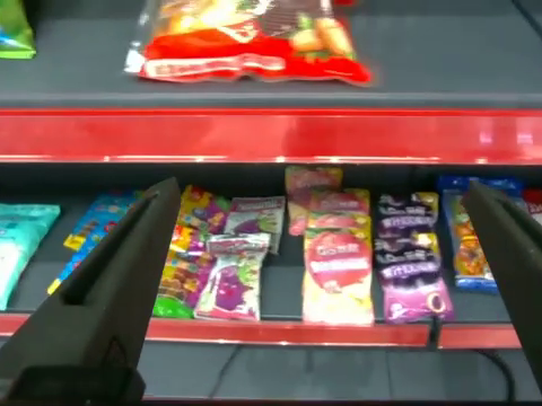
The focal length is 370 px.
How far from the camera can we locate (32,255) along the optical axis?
2.142 feet

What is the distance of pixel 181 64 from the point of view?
0.286 meters

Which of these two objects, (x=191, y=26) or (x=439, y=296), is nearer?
(x=191, y=26)

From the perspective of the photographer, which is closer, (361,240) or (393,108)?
(393,108)

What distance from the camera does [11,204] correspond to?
27.30 inches

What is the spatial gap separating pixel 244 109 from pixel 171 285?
425 millimetres

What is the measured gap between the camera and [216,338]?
0.601 meters

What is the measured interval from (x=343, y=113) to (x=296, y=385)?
0.776 meters

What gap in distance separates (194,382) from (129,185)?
1.570 feet

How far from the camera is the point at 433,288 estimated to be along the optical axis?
22.81 inches

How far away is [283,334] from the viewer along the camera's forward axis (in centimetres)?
59.0

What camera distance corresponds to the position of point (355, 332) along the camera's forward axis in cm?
57.5

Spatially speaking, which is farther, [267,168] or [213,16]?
[267,168]

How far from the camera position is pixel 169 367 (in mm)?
896

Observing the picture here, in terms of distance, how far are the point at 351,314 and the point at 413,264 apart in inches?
5.37

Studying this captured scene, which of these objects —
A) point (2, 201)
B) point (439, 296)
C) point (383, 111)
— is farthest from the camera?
point (2, 201)

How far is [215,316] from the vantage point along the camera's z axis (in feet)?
1.917

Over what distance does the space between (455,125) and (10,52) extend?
14.17 inches

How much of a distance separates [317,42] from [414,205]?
0.487m

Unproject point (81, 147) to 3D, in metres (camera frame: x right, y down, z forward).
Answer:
(-0.142, -0.042, 0.294)

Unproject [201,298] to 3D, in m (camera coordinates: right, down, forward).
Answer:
(-0.109, 0.152, 0.600)

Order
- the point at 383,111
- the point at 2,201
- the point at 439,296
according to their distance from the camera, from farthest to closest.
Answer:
the point at 2,201, the point at 439,296, the point at 383,111

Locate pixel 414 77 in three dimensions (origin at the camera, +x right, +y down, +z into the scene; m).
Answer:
(0.108, -0.094, 0.274)
